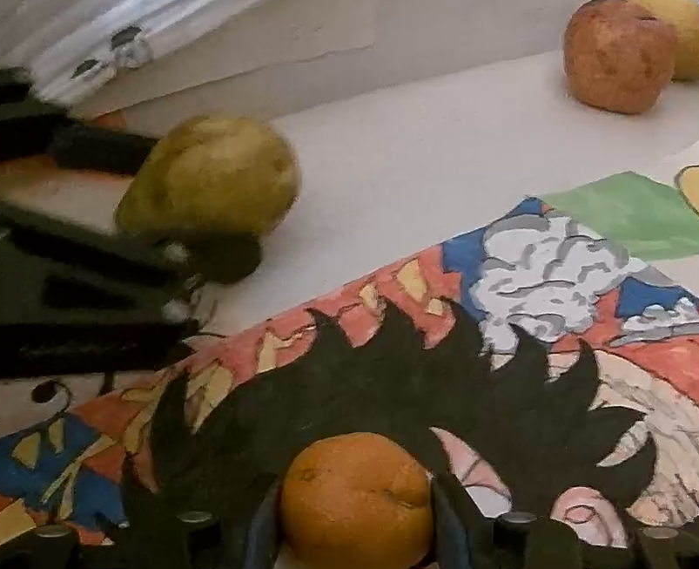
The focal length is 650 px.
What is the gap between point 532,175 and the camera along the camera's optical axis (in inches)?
11.06

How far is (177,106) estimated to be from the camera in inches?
11.70

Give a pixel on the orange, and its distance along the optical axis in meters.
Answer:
(356,509), 0.128 meters

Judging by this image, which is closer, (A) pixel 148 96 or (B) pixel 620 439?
(B) pixel 620 439

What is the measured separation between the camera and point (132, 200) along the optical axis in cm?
22.1

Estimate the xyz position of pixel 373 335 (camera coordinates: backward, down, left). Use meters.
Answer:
(-0.211, 0.017, -0.008)

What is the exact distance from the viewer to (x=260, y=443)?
182mm

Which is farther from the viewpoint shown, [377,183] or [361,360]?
[377,183]

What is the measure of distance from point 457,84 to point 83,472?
0.887 feet

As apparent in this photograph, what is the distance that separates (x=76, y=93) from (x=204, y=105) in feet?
0.237

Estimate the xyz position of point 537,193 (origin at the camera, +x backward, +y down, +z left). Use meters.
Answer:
(-0.271, -0.040, -0.080)

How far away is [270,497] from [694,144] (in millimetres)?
281

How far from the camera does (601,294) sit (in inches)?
8.44

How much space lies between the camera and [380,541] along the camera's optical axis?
126mm

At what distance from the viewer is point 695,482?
0.522 ft

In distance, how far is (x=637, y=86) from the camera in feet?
0.996

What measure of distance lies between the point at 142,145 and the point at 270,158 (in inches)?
1.92
